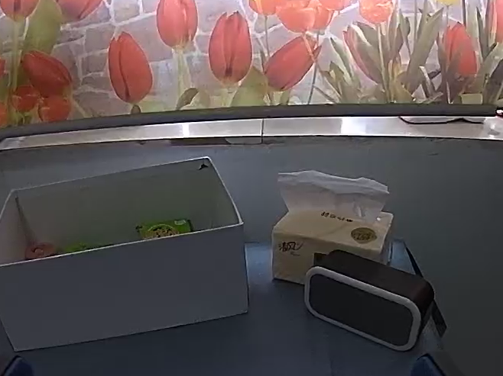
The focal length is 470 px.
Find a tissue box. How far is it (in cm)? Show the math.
Location: (303, 236)
Edge pixels: (272, 246), (390, 246)
Size in the image = 390 - 272 = 118 px
Real size: about 14.1 cm
Depth = focal length * real size / size in the image = 470 * 14.1 / 118 = 56.2 cm
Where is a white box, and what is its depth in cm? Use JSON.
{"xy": [125, 287], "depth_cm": 49.4}
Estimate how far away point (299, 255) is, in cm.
55.9
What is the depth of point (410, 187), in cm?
70.1
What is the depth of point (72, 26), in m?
0.608
